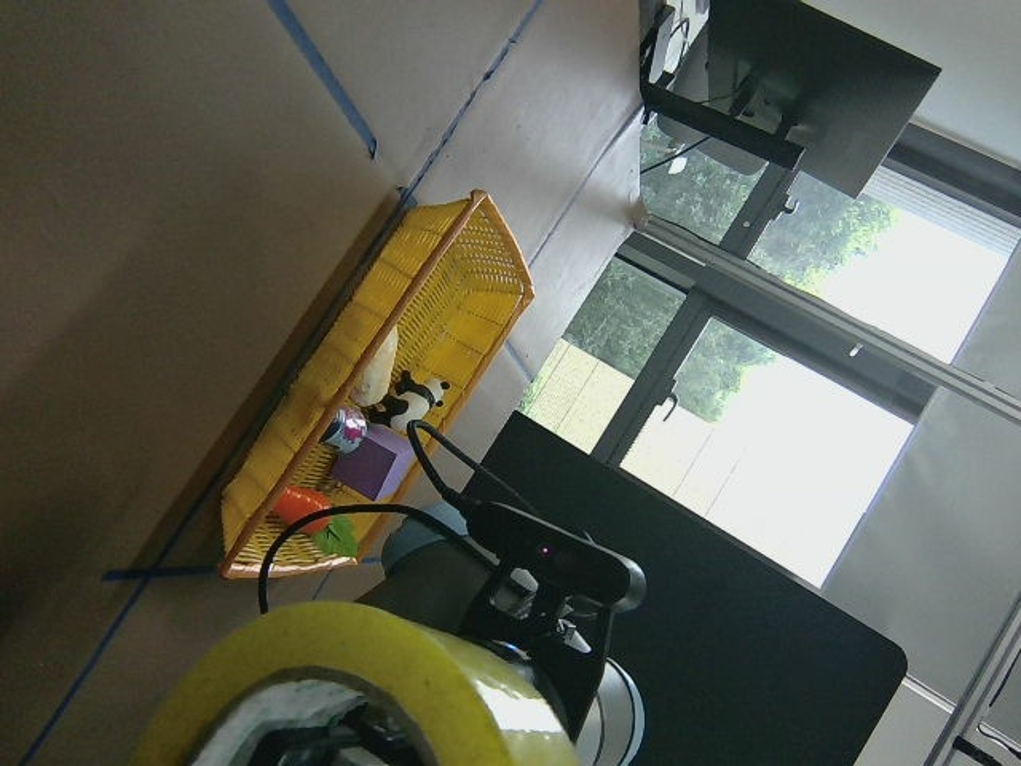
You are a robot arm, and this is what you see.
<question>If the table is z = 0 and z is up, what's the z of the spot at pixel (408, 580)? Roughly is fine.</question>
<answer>23 cm</answer>
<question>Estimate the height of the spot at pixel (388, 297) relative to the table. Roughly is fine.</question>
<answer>4 cm</answer>
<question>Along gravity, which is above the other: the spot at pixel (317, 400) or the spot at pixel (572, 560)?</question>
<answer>the spot at pixel (572, 560)</answer>
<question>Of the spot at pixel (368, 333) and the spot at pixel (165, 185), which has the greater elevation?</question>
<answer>the spot at pixel (368, 333)</answer>
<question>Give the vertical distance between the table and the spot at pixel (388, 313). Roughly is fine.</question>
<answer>5 cm</answer>
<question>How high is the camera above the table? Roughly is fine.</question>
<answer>34 cm</answer>
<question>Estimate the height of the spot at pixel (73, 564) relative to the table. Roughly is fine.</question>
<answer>0 cm</answer>
